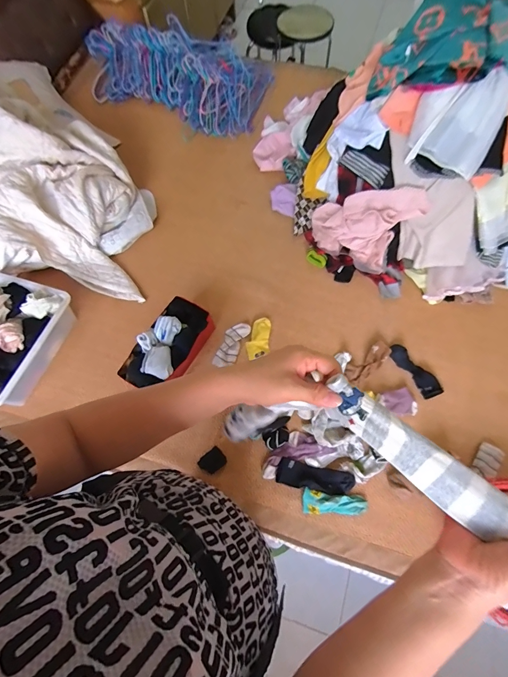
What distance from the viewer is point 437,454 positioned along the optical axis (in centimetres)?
30.7

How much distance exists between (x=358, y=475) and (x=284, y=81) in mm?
1538

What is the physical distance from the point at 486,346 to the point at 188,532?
0.977 metres

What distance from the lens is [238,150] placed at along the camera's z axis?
1.309m

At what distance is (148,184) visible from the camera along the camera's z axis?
1260mm

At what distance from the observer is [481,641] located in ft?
3.517

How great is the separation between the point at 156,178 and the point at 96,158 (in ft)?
0.695

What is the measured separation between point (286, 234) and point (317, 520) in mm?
878

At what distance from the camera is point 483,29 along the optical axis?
2.794ft

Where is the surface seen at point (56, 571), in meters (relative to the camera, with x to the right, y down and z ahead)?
(-0.119, 0.141, 0.195)

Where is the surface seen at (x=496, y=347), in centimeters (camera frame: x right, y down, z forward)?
(70.8, 3.0, 93.7)

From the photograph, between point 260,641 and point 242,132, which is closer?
point 260,641

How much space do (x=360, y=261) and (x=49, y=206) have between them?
975mm

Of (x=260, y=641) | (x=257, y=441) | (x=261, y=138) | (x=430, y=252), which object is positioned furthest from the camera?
(x=261, y=138)

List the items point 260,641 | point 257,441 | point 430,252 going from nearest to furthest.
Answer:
1. point 260,641
2. point 257,441
3. point 430,252

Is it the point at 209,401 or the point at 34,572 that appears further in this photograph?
the point at 209,401

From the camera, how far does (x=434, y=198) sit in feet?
3.088

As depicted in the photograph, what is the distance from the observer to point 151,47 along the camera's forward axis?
1.350 metres

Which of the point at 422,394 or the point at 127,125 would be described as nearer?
the point at 422,394

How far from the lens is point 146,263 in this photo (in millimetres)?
1143

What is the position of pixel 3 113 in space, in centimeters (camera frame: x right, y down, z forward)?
(-71.7, -64.4, 99.6)

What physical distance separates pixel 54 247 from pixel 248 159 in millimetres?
755

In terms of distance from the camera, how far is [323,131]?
1.166 m
